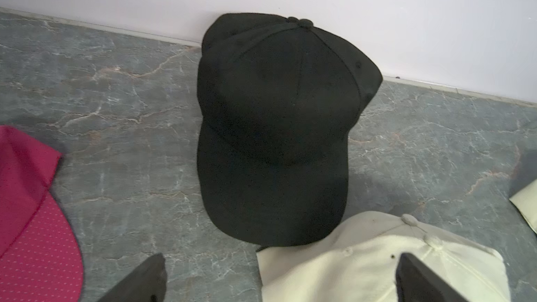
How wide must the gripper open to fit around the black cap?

0.186 meters

